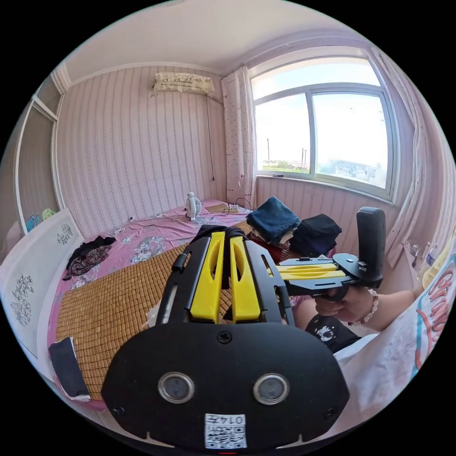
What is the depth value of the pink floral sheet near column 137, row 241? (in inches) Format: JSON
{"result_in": 62}
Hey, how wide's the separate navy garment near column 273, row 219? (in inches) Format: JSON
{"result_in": 12}
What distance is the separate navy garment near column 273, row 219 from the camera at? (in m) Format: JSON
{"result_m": 1.06}
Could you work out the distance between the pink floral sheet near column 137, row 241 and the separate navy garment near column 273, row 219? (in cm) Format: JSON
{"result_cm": 173}
